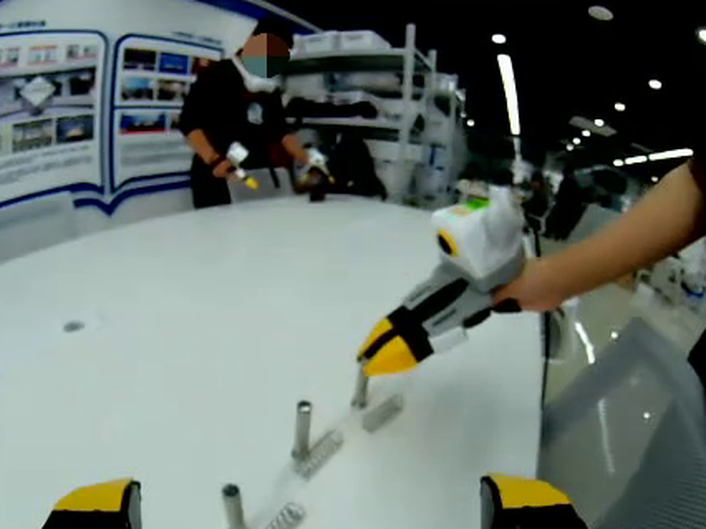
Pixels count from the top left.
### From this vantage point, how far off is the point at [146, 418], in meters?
0.267

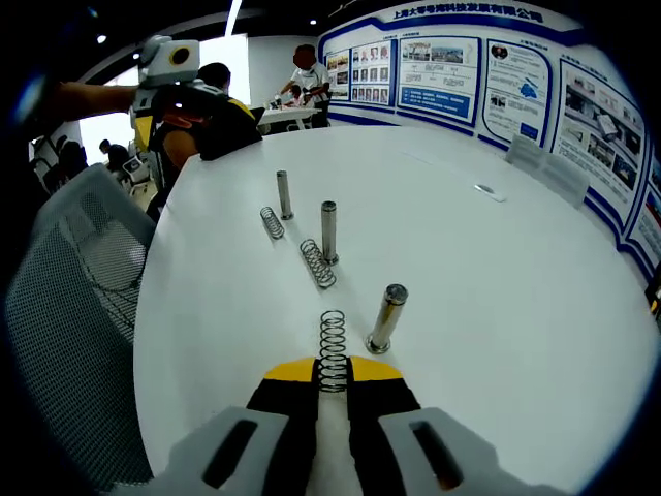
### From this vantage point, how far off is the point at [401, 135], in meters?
0.719

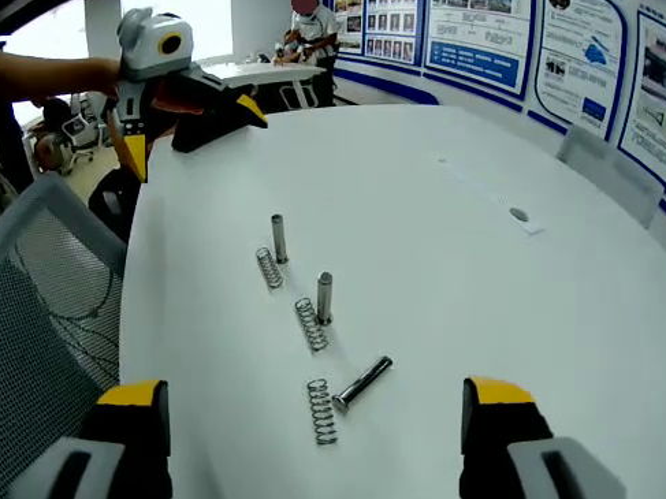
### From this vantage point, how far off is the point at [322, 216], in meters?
0.391

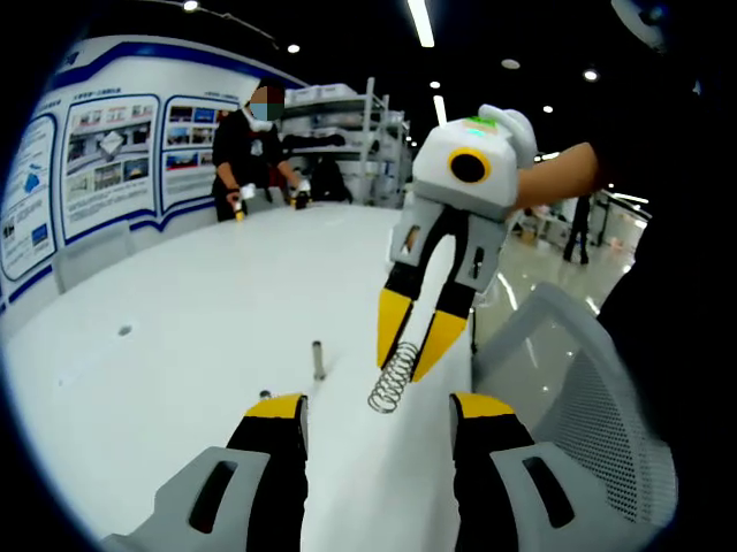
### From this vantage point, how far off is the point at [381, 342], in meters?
0.148

